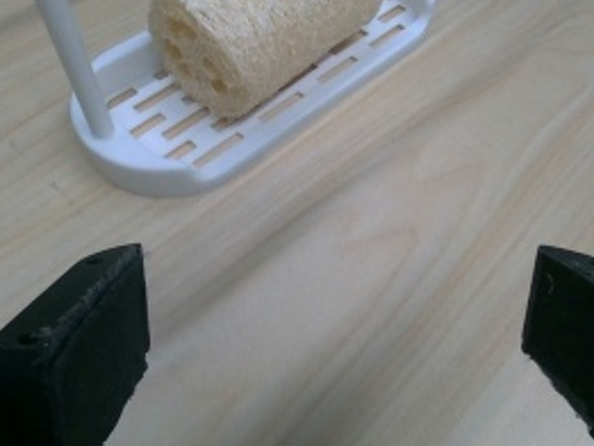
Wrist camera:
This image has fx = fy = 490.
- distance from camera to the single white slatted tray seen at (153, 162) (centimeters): 16.0
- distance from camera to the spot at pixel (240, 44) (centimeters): 16.0
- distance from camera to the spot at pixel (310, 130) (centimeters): 19.2
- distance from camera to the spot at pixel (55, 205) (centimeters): 16.7
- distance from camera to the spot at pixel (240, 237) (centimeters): 16.5
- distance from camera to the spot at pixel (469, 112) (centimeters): 20.2
